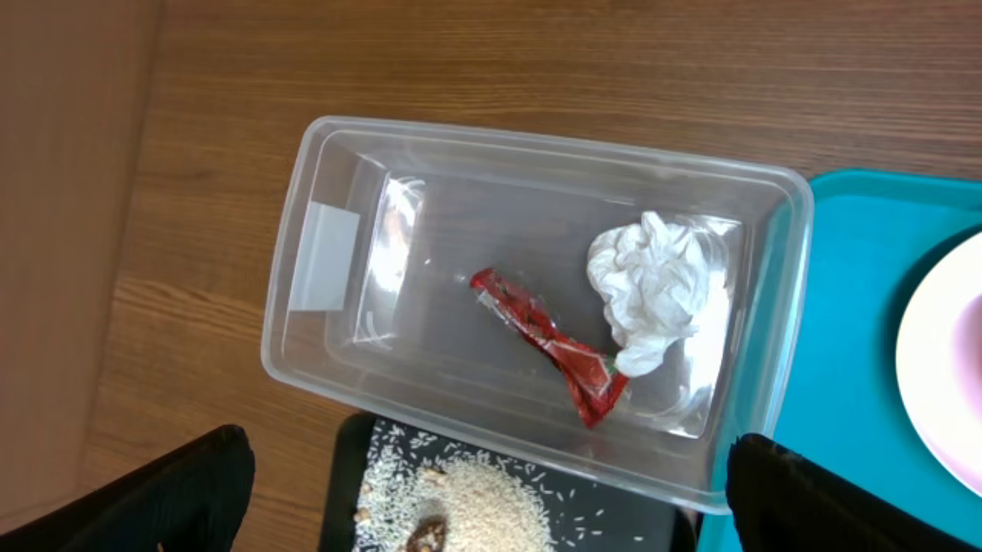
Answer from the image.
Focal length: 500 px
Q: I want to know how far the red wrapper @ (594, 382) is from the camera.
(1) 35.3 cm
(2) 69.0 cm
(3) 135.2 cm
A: (1) 35.3 cm
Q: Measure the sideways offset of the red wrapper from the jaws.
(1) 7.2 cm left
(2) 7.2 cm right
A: (2) 7.2 cm right
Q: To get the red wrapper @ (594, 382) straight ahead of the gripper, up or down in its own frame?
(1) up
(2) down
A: (2) down
